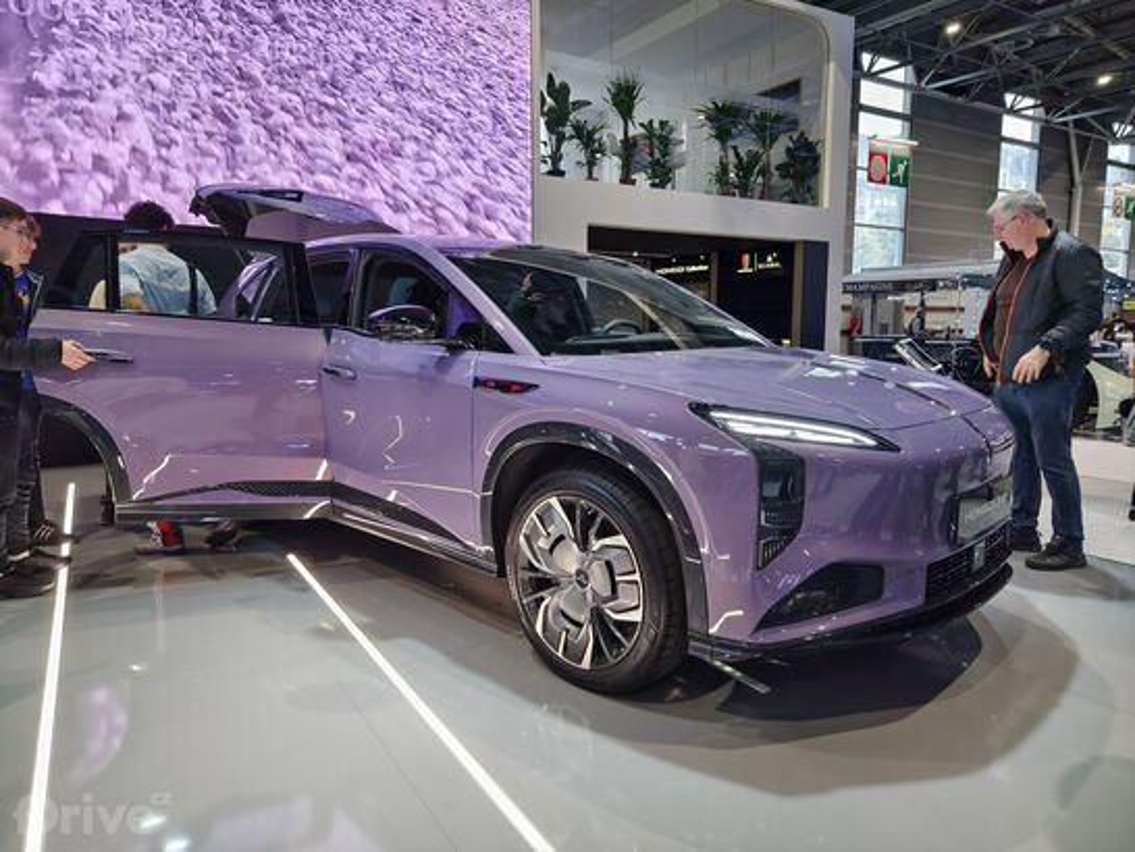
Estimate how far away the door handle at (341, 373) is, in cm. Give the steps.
Edges: (321, 367), (357, 375)
Actual size ~ 15.6 cm
Size in pixels = sqrt((357 - 321)**2 + (375 - 367)**2) = 37 px
Focal length ~ 750 px
Distance from the camera = focal length * actual size / size in pixels = 750 * 15.6 / 37 = 316.2 cm
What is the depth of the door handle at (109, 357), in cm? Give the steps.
Edges: (87, 352), (133, 358)
Actual size ~ 19.9 cm
Size in pixels = sqrt((133 - 87)**2 + (358 - 352)**2) = 46 px
Distance from the camera = focal length * actual size / size in pixels = 750 * 19.9 / 46 = 324.5 cm
